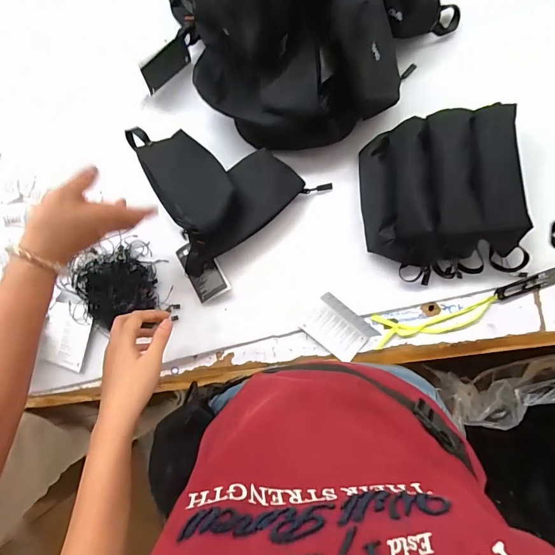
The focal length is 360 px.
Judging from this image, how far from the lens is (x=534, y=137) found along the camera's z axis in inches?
19.06

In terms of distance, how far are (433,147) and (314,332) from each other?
0.289 metres

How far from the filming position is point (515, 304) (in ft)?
1.667

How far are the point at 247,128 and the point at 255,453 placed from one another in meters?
0.444

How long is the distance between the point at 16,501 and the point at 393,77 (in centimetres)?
85.2

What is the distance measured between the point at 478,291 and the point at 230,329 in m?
0.358

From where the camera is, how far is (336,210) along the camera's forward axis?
0.539m

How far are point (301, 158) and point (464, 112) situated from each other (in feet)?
0.715

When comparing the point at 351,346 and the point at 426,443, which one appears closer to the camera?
the point at 426,443

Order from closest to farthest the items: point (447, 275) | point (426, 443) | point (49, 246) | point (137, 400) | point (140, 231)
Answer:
point (426, 443) < point (49, 246) < point (137, 400) < point (447, 275) < point (140, 231)

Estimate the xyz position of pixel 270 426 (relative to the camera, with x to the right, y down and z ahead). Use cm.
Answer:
(-0.6, 12.0, 29.3)

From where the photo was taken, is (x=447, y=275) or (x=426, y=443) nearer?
(x=426, y=443)

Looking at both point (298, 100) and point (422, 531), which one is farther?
point (298, 100)

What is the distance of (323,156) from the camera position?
0.540 m

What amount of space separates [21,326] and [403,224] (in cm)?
43.5

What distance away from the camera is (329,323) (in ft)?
1.724

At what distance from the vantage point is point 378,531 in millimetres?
187

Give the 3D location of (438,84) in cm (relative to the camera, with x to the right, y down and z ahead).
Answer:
(23.5, -28.3, 53.2)

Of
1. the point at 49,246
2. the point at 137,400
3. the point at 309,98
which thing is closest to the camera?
the point at 49,246

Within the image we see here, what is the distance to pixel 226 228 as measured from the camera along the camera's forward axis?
50.6cm

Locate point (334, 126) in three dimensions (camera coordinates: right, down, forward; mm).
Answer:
(76, -200, 483)

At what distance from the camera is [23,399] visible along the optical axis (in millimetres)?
343

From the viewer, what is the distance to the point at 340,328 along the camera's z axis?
526 millimetres
